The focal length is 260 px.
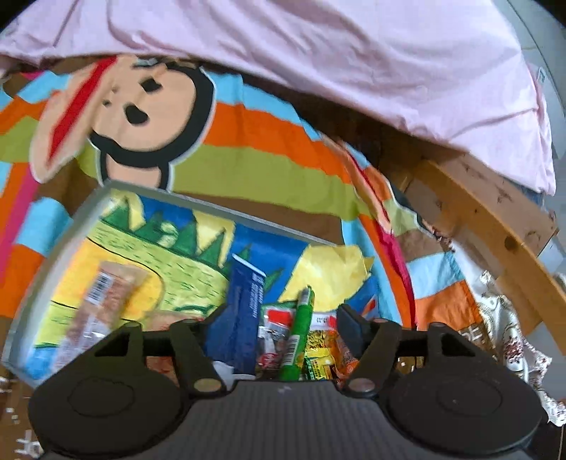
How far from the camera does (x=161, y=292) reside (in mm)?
244

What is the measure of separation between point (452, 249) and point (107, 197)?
51.4cm

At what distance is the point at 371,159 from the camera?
2.201ft

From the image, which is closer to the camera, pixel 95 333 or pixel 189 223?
pixel 95 333

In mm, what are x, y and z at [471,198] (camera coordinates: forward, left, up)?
(408, -360, 91)

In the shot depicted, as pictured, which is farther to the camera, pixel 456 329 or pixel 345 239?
pixel 345 239

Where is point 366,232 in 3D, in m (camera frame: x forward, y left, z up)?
(0.394, -0.126, 0.021)

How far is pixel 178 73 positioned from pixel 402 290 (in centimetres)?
50.5

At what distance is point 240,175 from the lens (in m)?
0.355

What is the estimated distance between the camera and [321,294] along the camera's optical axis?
0.317m

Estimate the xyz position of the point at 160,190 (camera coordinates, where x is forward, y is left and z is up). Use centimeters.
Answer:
(28.9, 15.2, 6.7)

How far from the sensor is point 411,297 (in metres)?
0.328

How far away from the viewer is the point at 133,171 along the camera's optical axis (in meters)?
0.299

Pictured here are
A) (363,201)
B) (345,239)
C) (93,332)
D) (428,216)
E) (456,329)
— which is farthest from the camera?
(428,216)

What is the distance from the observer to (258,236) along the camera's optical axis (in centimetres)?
32.7

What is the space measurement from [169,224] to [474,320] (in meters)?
0.422

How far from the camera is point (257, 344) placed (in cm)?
22.2

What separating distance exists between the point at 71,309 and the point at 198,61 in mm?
455

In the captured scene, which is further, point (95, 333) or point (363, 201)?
point (363, 201)

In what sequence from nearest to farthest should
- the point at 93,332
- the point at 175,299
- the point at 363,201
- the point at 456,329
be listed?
1. the point at 93,332
2. the point at 175,299
3. the point at 456,329
4. the point at 363,201

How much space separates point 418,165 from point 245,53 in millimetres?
456

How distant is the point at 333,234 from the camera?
0.387 meters

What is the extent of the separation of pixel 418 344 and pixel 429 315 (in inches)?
11.51
